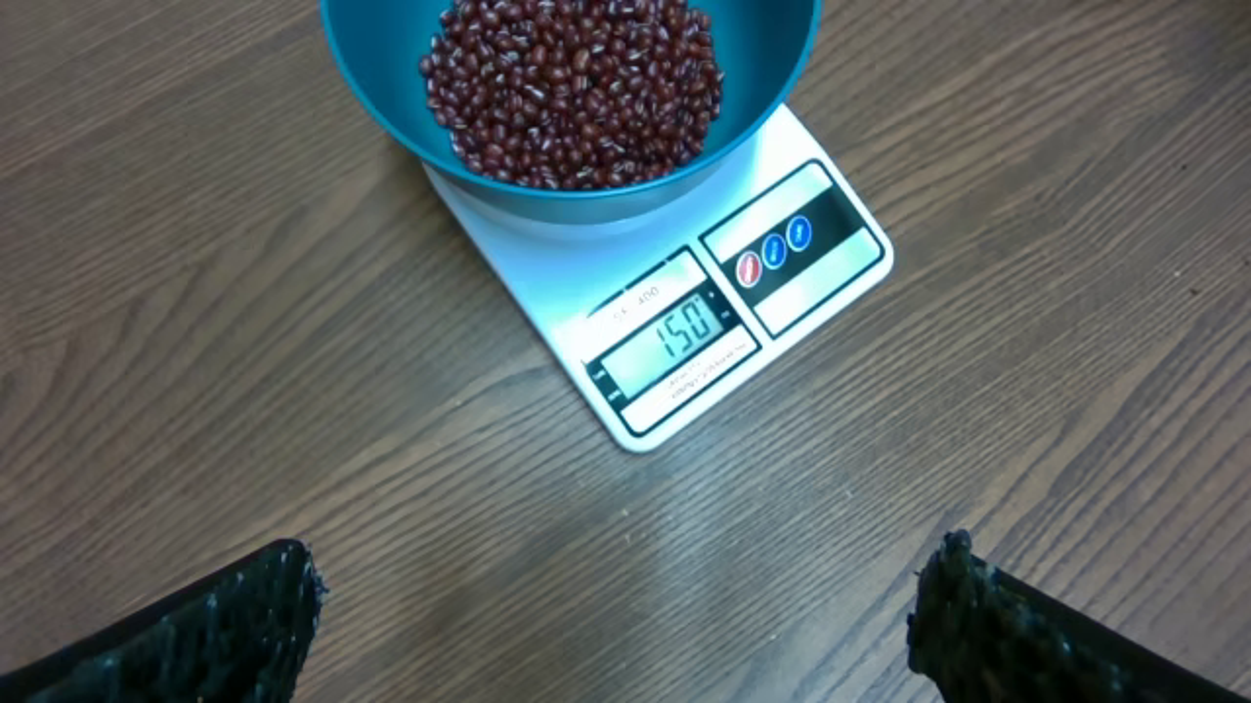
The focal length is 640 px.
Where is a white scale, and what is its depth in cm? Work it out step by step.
Position in the image: (671, 299)
Edges: (531, 319), (802, 126)
Size in the image = sqrt((802 - 531)^2 + (319 - 126)^2) = 333 px
Physical size ≈ 15.0 cm
Distance = focal length * physical size / size in the image = 640 * 15.0 / 333 = 28.8 cm
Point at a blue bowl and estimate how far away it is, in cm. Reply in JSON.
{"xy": [380, 30], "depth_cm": 23.4}
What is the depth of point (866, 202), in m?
0.305
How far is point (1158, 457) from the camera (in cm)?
28.4
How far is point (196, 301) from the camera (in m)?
0.288
